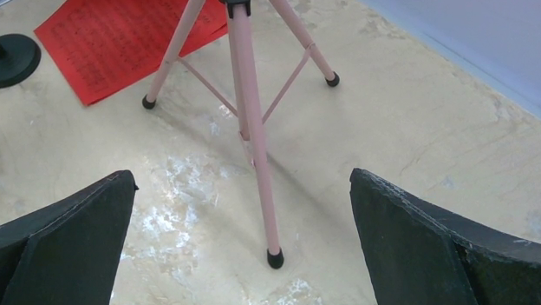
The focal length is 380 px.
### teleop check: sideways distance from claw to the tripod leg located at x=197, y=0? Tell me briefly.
3.8 centimeters to the left, roughly.

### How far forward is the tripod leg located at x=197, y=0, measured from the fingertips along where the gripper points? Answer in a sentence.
The tripod leg located at x=197, y=0 is 22.7 centimeters ahead.

